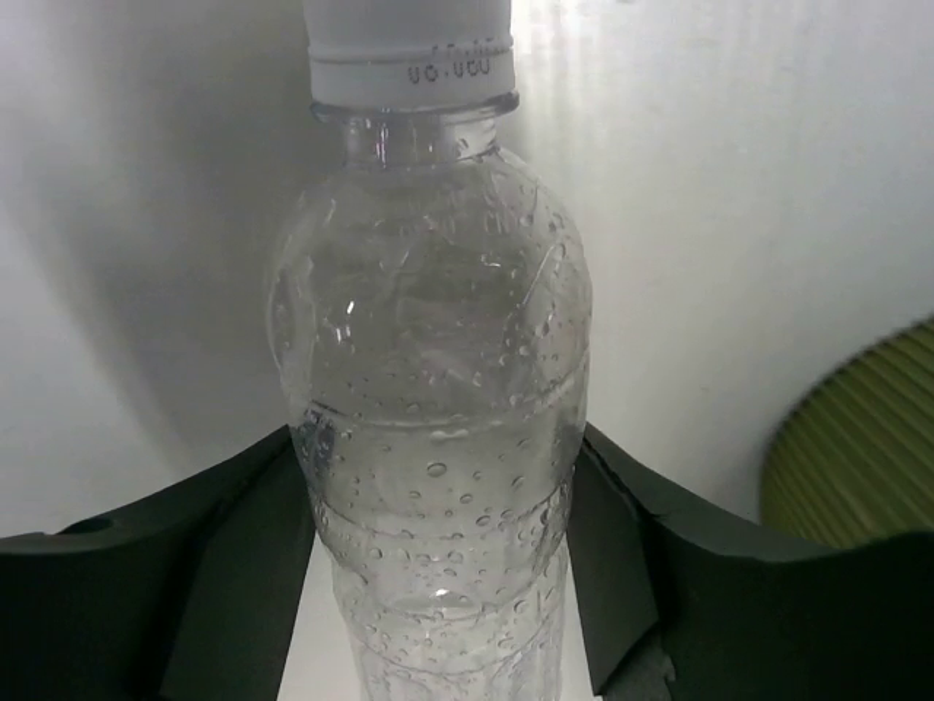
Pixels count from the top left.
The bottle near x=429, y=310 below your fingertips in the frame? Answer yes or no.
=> no
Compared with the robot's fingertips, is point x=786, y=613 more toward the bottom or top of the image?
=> bottom
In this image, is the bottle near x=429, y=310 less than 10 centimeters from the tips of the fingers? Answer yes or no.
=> yes
